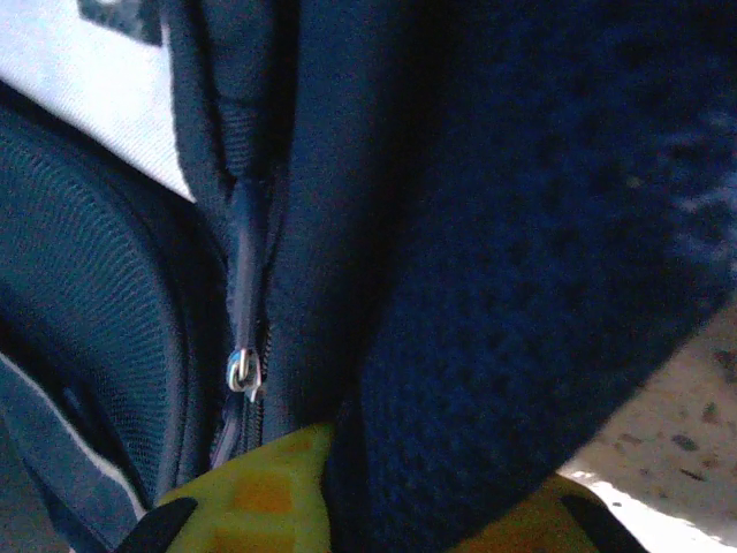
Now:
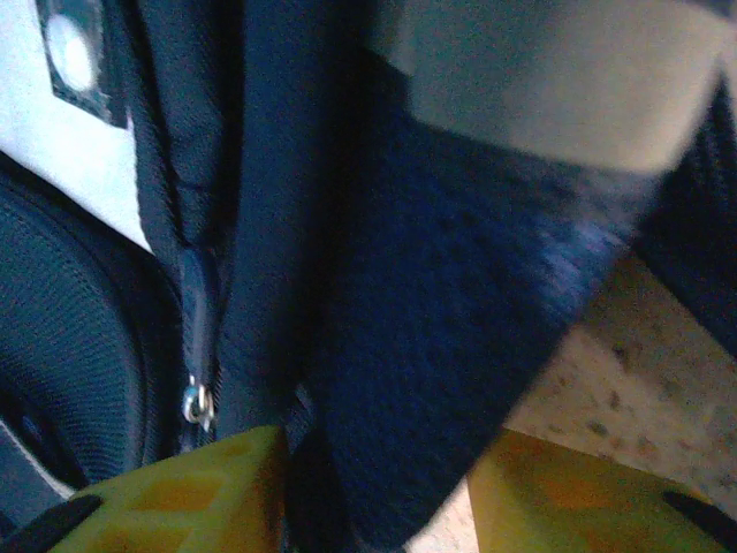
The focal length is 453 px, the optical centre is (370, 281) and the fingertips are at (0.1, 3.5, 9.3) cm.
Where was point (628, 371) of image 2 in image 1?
[731, 380]
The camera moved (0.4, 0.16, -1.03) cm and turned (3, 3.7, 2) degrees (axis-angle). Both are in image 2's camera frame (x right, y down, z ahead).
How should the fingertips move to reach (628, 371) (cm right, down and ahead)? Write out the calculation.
Match in image 1: (731, 380)
Lens distortion: small
Without the rotation = (731, 380) rotated by (-3, -3.7, -2) degrees = (693, 388)
Shift in x = 693 - 628 = 65 px
Pixels from centre = 693 - 370 = 323 px
Depth = (focal length * move right - pixels from centre * move ahead) / shift = (453 * 0.4 - 323 * (-1.03)) / 65 = (181.2 - (-332.69)) / 65 = 513.89 / 65 = 7.9 cm
Right of the camera = (x - centre x) * depth / focal length = (628 - 370) * 7.9 / 453 = 4.5 cm
Down from the camera = (y - centre y) * depth / focal length = (371 - 281) * 7.9 / 453 = 1.6 cm
Offset = (right, down, depth) - fingertips = (4.5, 1.6, 7.9) - (0.1, 3.5, 9.3) = (4.4, -1.9, -1.4) cm
Between the fingers? no
